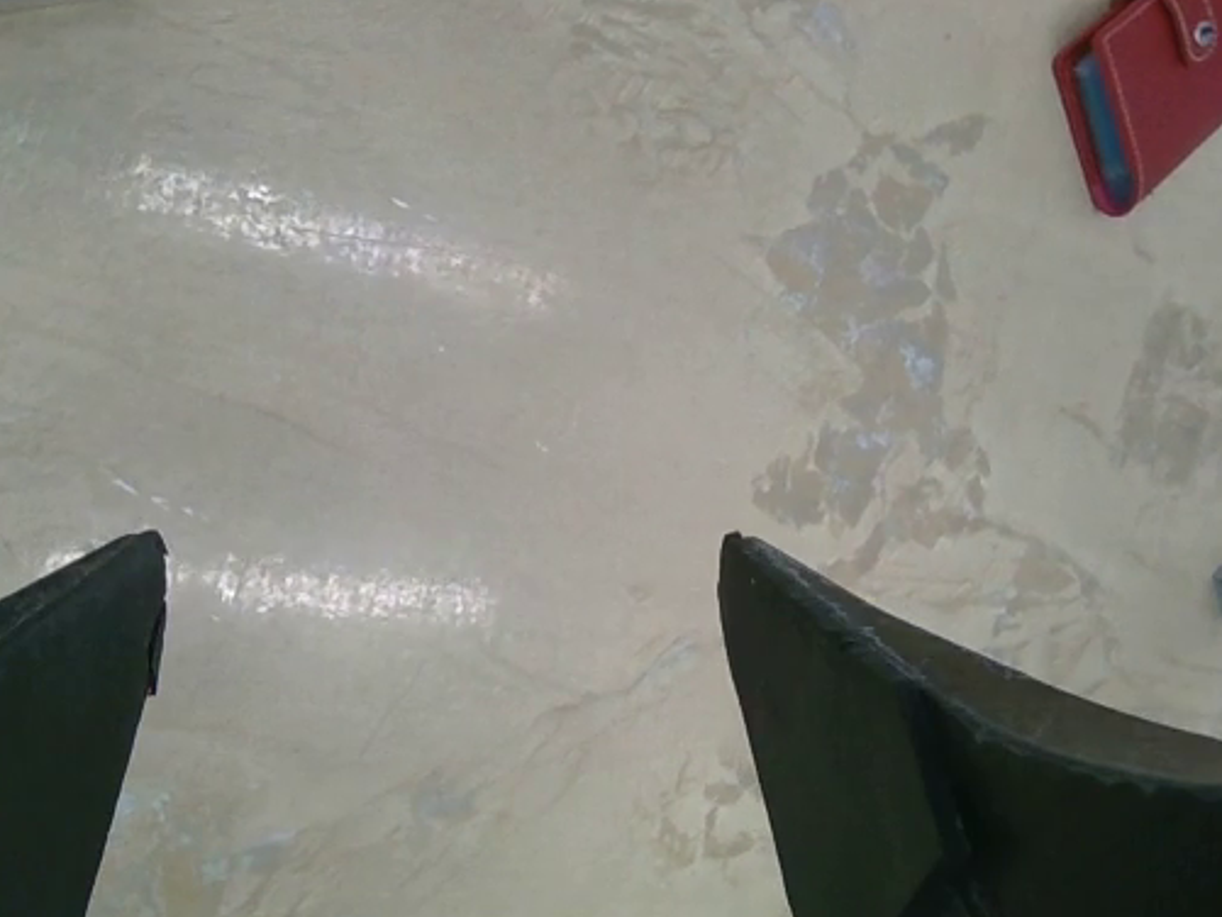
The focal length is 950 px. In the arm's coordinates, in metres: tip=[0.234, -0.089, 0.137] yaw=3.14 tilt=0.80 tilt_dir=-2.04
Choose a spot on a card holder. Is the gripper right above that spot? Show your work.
Card holder: at (1154, 76)
Going straight down, the gripper lands at: (264, 421)
Gap right in the picture ≈ 0.346 m
Gap up in the picture ≈ 0.116 m
Picture right, in the arm's axes = (cos(yaw), sin(yaw)) = (cos(3.14), sin(3.14)) = (-1.000, 0.002)
Picture up, in the arm's axes = (-sin(yaw), cos(yaw)) = (-0.002, -1.000)
Move = gap right × picture right + gap up × picture up = 0.346 × (-1.000, 0.002) + 0.116 × (-0.002, -1.000) = (-0.346, -0.115) m
Goal = tip + move = (0.234, -0.089) + (-0.346, -0.115) = (-0.112, -0.204) m
Distance to move = √((-0.346)² + (-0.115)²) = 0.365 m
Lined up (within 0.02 m)? 0.365 ≥ 0.02, so no
